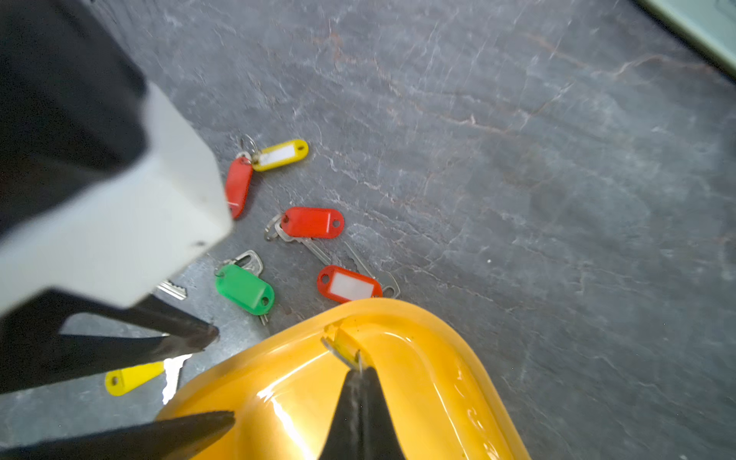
Prompt: Pushing the labelled red tag @ (x=241, y=168) from its left side in the image, would it travel toward the edge or the middle of the photo?
A) the edge B) the middle
Response: B

Prompt: If someone blew on the labelled red tag @ (x=241, y=168) from the side facing the middle of the photo, which way would it drift in the image, left or right?
A) right B) left
Response: B

